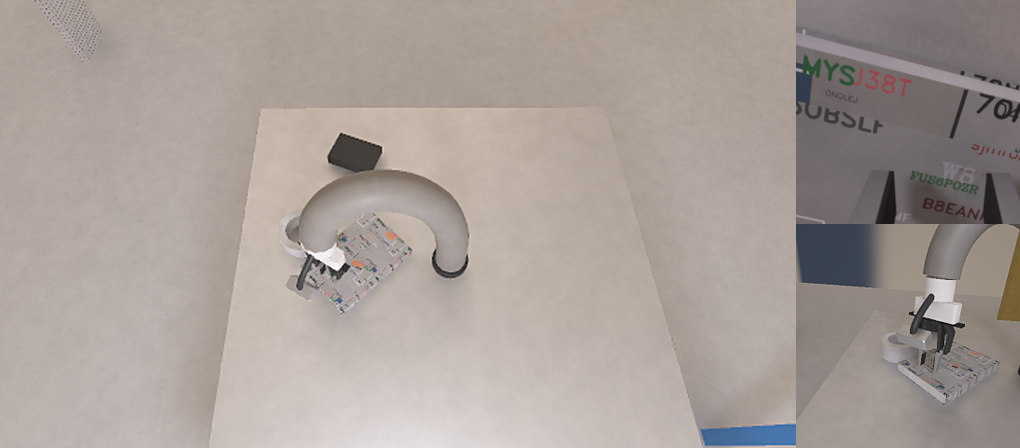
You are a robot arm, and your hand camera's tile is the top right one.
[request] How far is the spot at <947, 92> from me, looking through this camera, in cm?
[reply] 10.6 centimeters
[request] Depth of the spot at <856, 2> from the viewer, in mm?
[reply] 120 millimeters
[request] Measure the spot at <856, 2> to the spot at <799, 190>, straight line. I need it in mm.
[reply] 78 millimeters
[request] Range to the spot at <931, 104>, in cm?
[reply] 10.8 centimeters
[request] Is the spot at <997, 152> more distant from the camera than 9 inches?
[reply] nope
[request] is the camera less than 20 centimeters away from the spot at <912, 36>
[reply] yep
